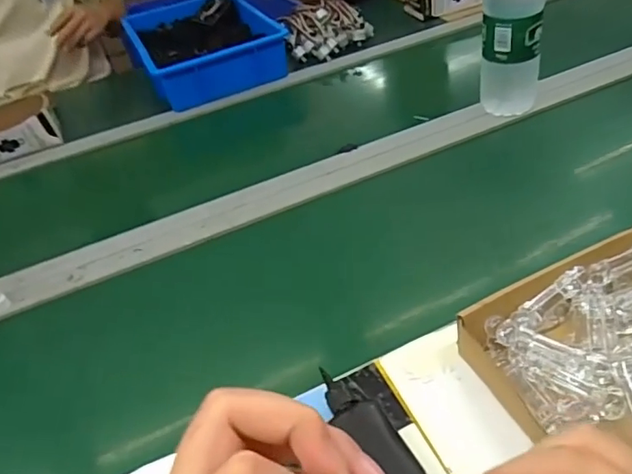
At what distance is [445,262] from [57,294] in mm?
693

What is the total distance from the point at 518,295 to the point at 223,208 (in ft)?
1.465

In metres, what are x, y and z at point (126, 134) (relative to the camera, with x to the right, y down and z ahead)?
(-0.341, -0.186, 1.008)

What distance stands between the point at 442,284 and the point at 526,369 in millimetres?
617

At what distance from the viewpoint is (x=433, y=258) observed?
1.072m

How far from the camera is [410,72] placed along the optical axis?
1465mm

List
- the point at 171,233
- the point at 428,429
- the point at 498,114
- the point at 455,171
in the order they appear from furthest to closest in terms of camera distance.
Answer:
1. the point at 455,171
2. the point at 498,114
3. the point at 171,233
4. the point at 428,429

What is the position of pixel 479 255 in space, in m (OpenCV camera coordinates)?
(0.329, 0.037, 1.061)

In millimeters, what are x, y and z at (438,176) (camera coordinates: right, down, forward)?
(229, -113, 987)

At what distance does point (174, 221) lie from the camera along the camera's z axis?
782 millimetres

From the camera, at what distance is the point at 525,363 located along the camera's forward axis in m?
0.472

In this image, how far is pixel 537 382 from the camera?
0.468 metres

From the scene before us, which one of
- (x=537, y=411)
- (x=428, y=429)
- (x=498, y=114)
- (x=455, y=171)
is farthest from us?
(x=455, y=171)

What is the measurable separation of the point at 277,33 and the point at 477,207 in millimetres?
522

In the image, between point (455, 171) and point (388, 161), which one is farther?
point (455, 171)

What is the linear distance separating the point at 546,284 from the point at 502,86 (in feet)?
1.440

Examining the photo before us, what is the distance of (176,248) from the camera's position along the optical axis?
771 mm

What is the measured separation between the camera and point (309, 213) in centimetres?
101.6

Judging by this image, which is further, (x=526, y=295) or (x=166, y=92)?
(x=166, y=92)

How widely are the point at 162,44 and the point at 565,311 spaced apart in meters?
1.045

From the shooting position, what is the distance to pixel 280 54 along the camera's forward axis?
43.22 inches

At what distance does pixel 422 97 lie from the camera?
1493 millimetres

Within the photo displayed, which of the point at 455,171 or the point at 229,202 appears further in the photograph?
the point at 455,171
